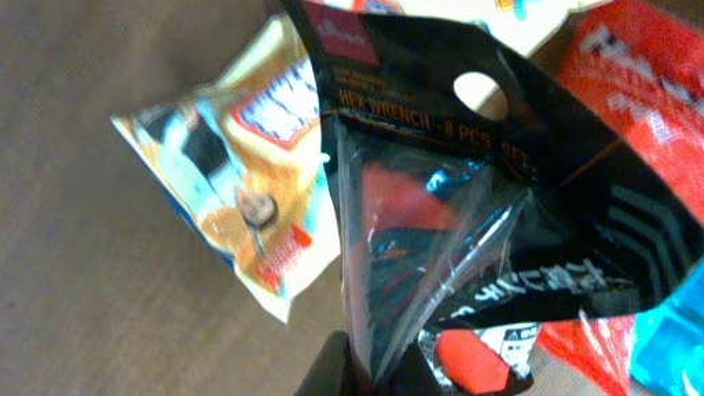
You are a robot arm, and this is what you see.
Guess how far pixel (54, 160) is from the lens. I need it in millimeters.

About 273 mm

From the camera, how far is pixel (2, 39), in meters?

About 0.284 m

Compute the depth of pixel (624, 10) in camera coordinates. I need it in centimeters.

About 18.9 cm

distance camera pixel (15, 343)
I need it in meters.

About 0.271 m

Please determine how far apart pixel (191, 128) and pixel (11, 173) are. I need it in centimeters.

About 15.2 cm

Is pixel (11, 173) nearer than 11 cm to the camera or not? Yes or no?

No

